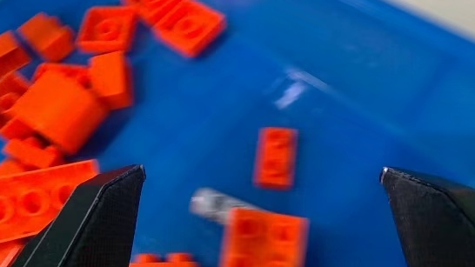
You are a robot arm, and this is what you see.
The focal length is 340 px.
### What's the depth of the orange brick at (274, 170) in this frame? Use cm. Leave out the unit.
17.0

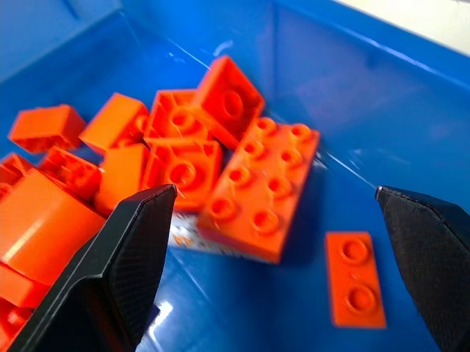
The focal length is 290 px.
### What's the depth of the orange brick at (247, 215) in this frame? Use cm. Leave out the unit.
10.5

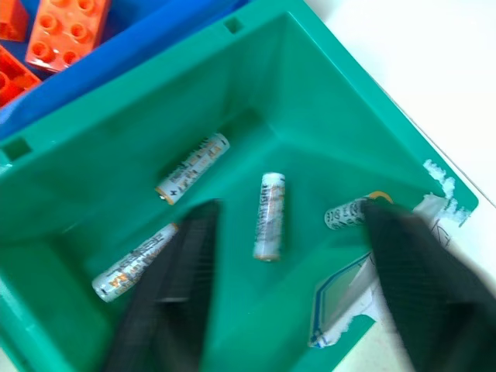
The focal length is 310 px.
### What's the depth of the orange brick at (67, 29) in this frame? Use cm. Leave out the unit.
16.2

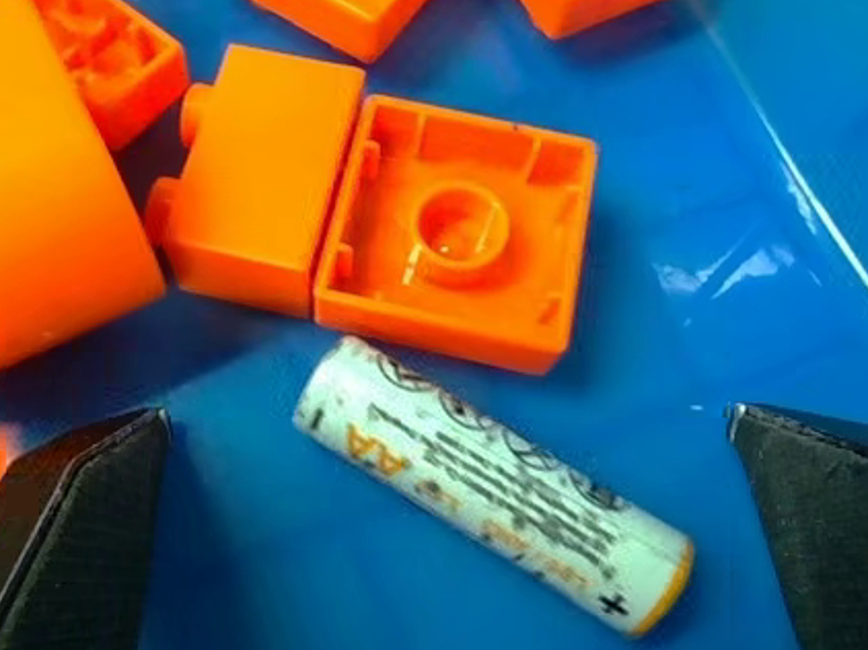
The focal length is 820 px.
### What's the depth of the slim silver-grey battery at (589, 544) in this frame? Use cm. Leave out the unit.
9.3

